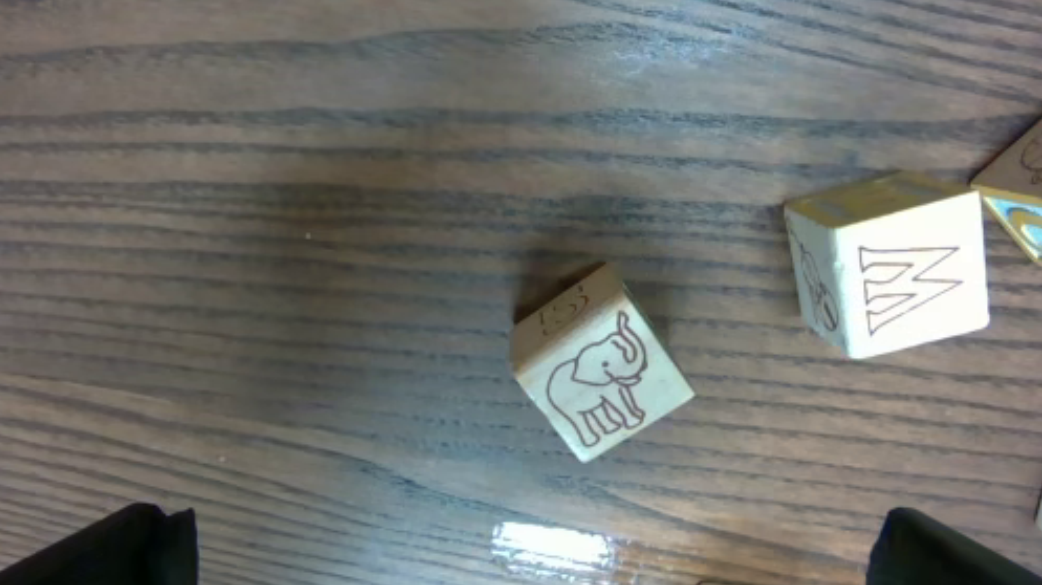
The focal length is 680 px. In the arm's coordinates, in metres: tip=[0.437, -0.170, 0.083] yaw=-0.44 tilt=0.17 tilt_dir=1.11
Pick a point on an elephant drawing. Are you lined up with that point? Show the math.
Elephant drawing: pixel (592, 380)
Where the gripper would land: (503, 338)
Gap right in the picture ≈ 0.020 m
Gap up in the picture ≈ 0.002 m
Picture right, in the arm's axes = (cos(yaw), sin(yaw)) = (cos(-0.44), sin(-0.44)) = (0.905, -0.426)
Picture up, in the arm's axes = (-sin(yaw), cos(yaw)) = (0.426, 0.905)
Move = gap right × picture right + gap up × picture up = 0.020 × (0.905, -0.426) + 0.002 × (0.426, 0.905) = (0.019, -0.007) m
New position = tip + move = (0.437, -0.170) + (0.019, -0.007) = (0.456, -0.177) m
Distance to move = √(0.019² + (-0.007)²) = 0.02025 m
Lined up (within 0.02 m)? 0.02025 ≥ 0.02, so no
